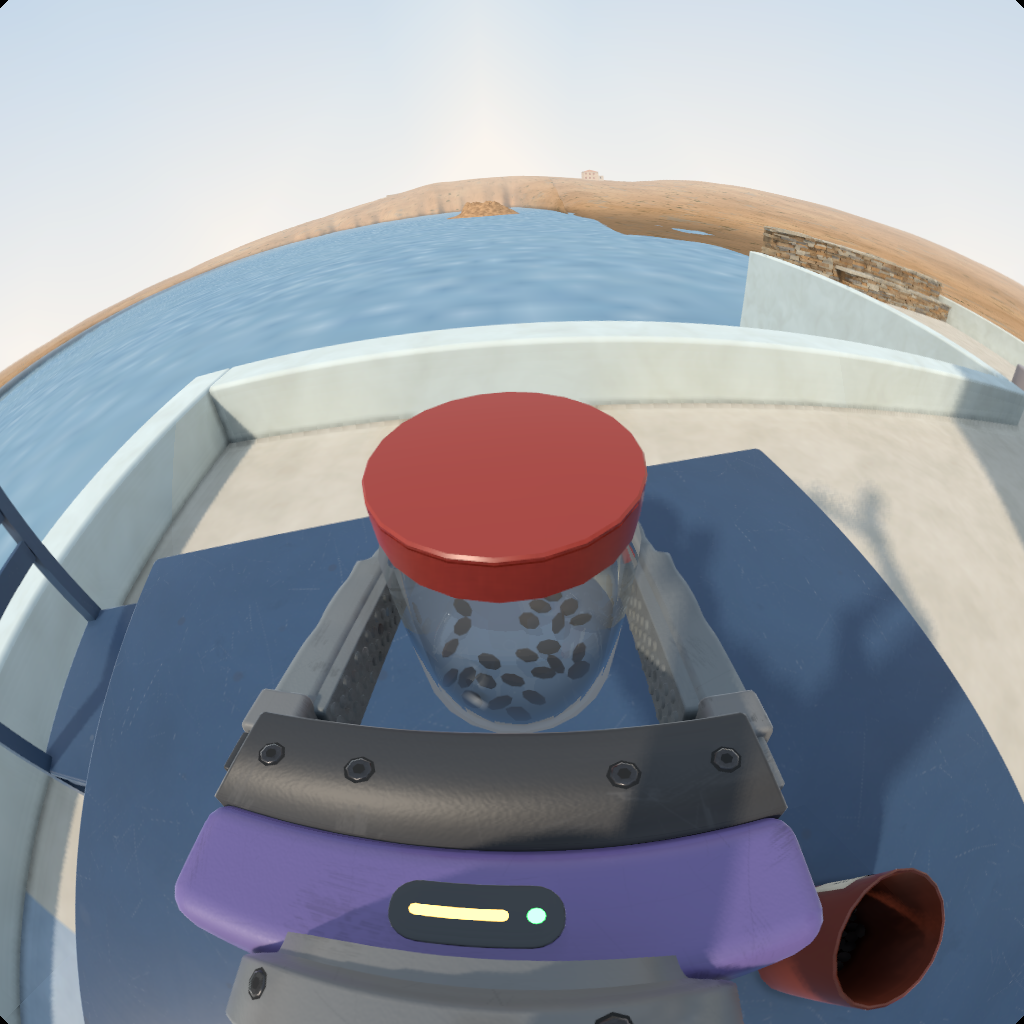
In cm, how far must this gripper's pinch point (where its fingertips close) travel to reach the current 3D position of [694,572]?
21.2

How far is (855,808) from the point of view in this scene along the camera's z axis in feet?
0.525

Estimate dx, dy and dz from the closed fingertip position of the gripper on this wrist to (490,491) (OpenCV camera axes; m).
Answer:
(-0.006, -0.012, -0.075)

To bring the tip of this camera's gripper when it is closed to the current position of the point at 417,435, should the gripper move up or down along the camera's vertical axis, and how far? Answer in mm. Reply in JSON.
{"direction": "up", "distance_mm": 28}

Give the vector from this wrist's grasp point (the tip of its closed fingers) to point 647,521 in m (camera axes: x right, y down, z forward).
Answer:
(0.118, 0.001, 0.199)

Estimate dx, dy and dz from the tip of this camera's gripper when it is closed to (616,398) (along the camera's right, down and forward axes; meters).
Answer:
(0.523, -0.576, 1.909)

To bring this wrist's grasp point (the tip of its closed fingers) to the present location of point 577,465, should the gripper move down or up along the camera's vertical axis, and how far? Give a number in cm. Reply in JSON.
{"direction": "up", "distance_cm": 1.8}

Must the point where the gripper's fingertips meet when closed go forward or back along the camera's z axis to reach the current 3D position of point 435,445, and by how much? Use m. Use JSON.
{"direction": "back", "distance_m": 0.059}

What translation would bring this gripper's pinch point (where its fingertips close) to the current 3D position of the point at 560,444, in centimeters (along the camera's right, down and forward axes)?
(1.1, -2.4, -6.2)

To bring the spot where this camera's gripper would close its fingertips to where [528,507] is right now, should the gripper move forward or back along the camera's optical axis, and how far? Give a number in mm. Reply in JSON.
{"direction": "back", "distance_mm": 79}

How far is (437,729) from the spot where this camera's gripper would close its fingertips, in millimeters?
150

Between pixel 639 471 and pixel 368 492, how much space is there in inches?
2.46

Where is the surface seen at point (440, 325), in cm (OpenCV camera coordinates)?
(-180.2, -470.1, 1012.9)

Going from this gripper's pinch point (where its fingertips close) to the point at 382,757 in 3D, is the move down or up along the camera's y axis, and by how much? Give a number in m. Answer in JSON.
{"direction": "down", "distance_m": 0.028}

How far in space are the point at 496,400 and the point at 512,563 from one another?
0.064m

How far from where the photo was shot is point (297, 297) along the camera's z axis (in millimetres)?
17230

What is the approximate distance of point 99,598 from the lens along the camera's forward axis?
1.091 metres

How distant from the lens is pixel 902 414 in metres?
2.073

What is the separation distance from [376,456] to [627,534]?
6.5 cm

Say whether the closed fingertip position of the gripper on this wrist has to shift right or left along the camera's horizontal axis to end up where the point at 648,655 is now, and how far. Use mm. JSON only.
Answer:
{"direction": "right", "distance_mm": 33}
